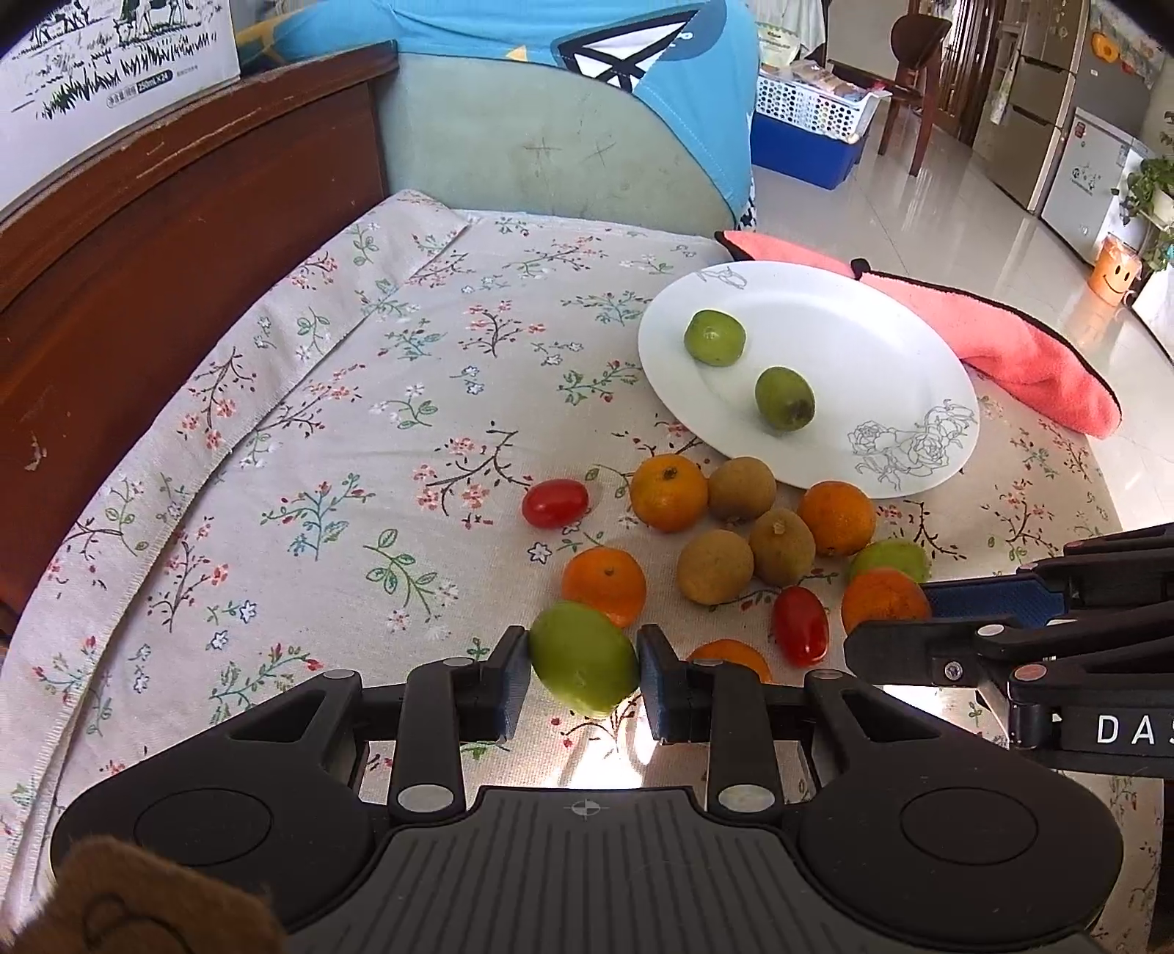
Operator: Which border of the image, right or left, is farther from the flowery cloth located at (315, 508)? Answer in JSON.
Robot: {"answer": "right"}
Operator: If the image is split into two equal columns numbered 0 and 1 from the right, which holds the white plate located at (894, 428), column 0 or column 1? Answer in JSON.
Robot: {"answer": "column 0"}
